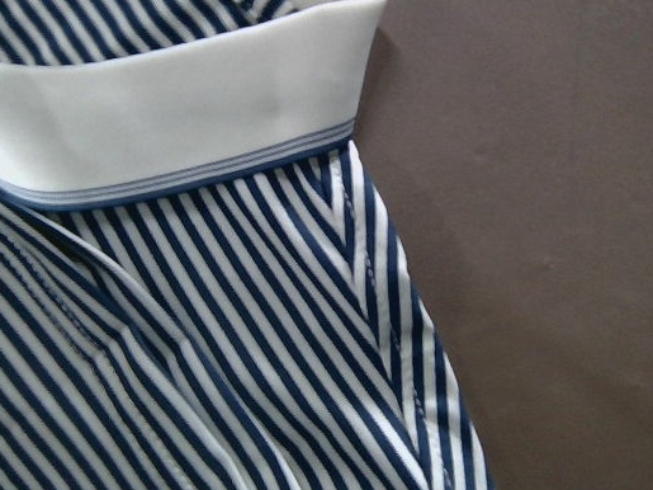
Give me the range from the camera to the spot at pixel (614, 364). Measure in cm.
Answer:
approx. 15.6 cm
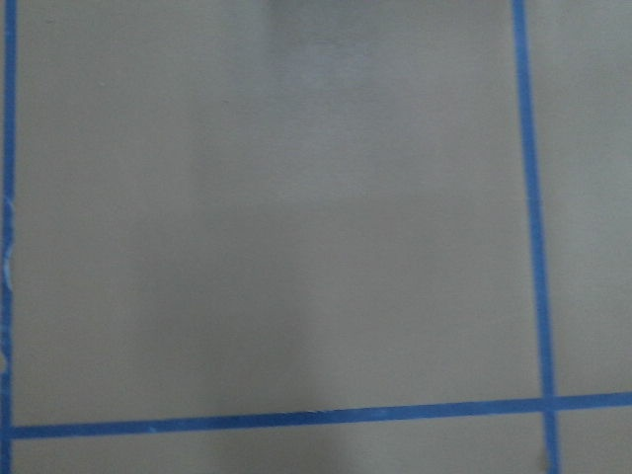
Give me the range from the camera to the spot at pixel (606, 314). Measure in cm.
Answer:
approx. 33.2 cm
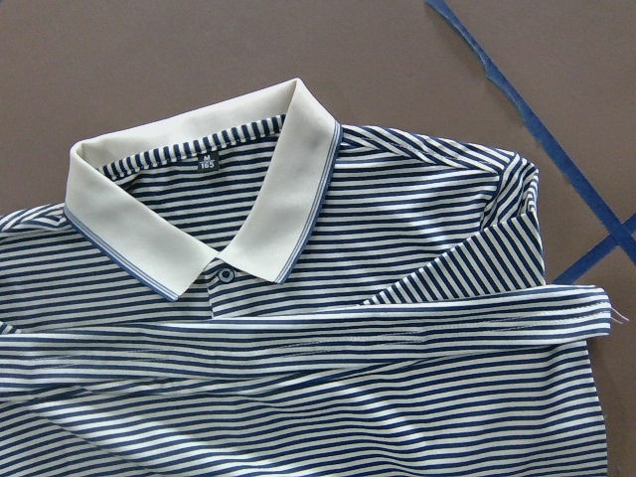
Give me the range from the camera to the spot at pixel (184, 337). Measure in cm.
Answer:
approx. 31.4 cm
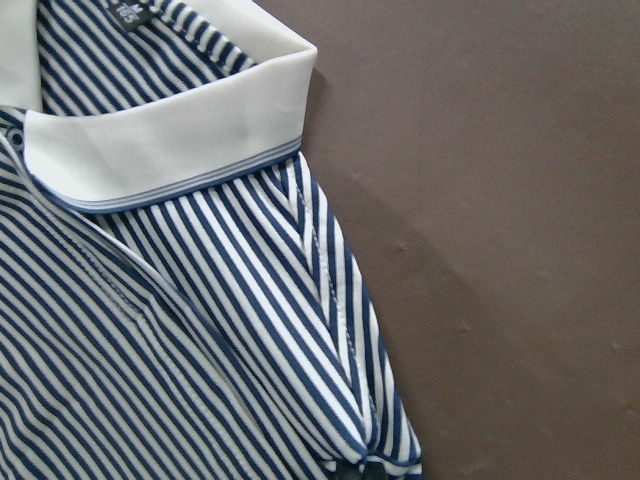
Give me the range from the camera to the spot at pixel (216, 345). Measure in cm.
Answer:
approx. 18.7 cm
